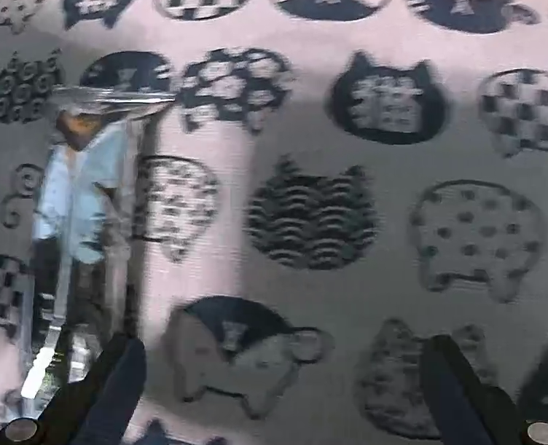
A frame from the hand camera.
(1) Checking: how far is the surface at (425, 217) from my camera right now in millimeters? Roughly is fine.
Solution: Roughly 130mm
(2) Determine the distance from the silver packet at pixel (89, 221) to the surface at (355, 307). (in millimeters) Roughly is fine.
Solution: Roughly 87mm
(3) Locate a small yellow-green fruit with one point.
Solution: I can't spot any small yellow-green fruit.
